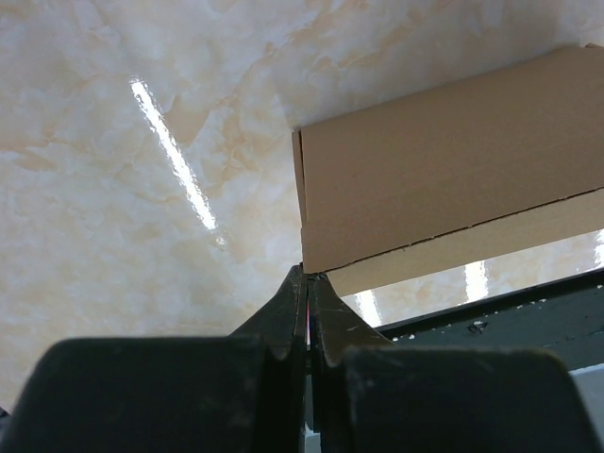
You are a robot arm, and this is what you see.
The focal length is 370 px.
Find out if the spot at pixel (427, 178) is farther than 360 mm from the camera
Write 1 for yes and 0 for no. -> 0
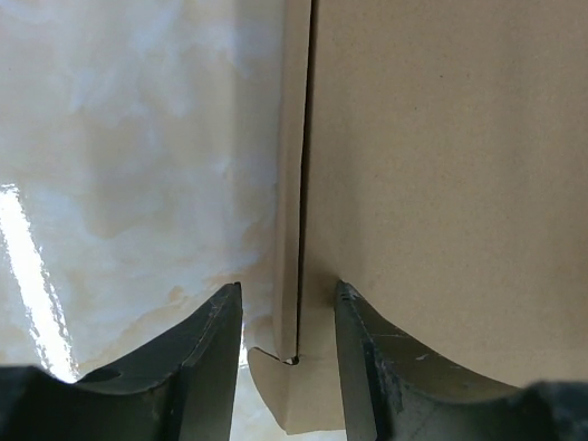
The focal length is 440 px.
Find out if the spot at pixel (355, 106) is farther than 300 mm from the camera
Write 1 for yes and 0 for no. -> 0
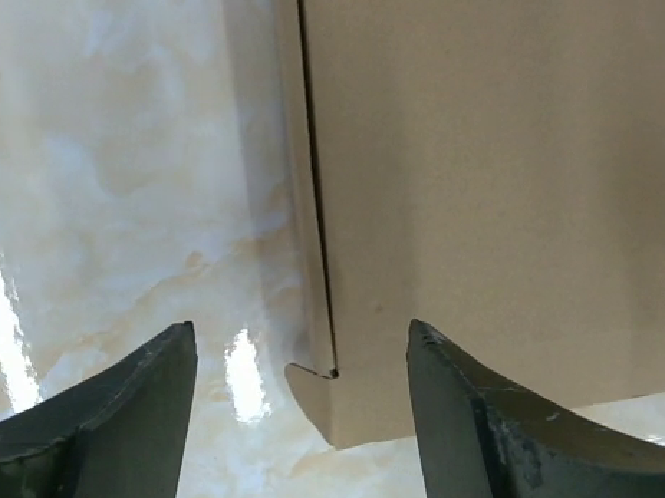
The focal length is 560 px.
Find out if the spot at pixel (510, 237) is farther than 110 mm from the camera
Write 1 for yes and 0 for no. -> 1
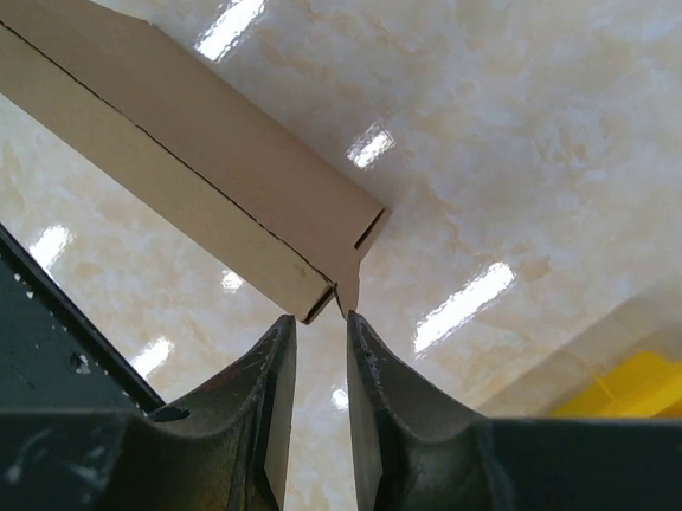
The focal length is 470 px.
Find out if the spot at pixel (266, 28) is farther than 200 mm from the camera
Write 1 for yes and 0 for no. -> 1
